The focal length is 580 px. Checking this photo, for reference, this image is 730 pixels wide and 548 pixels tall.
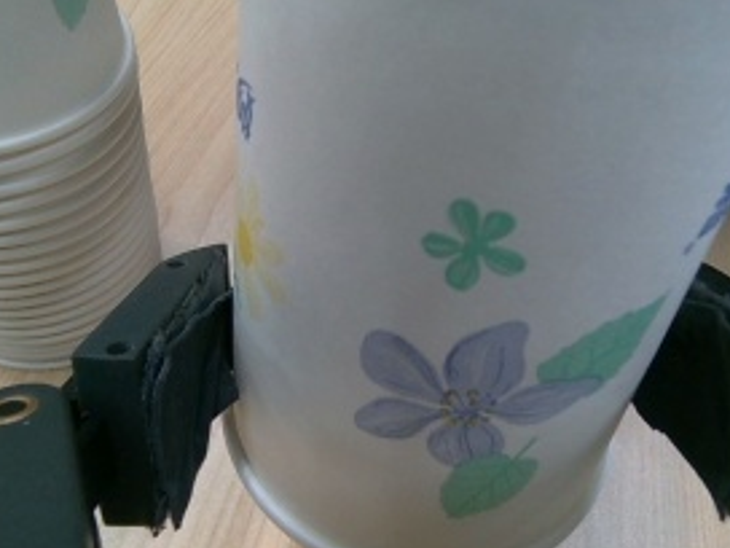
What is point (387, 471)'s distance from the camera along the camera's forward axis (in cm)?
7.6

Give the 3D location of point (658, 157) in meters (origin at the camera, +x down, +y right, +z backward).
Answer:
(-0.010, 0.026, -0.051)

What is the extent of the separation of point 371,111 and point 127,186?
125mm

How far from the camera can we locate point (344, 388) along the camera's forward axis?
0.071 m

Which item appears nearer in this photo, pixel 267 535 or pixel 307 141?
pixel 307 141

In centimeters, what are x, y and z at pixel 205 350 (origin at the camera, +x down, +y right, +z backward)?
(1.1, -2.3, -8.5)

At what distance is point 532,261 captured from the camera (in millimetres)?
57

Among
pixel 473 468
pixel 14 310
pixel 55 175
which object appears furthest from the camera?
pixel 14 310

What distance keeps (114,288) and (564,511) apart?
0.143m

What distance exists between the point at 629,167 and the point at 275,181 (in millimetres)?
35

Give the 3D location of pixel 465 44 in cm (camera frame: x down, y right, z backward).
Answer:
(-1.8, 0.8, -4.6)

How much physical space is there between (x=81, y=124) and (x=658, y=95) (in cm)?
12.1

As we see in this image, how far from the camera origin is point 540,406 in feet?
0.228

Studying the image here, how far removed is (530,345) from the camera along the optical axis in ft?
0.208

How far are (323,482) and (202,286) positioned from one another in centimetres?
3.3

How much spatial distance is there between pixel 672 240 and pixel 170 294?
0.207 ft

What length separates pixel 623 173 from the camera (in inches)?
2.03

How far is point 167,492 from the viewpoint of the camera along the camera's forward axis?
0.077 meters

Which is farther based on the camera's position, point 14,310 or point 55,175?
point 14,310

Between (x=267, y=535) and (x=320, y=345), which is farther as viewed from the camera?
(x=267, y=535)

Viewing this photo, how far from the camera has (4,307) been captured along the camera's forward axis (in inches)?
6.29

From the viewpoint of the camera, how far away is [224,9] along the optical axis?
0.321m

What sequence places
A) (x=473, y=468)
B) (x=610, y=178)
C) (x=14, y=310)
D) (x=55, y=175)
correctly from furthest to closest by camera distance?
1. (x=14, y=310)
2. (x=55, y=175)
3. (x=473, y=468)
4. (x=610, y=178)
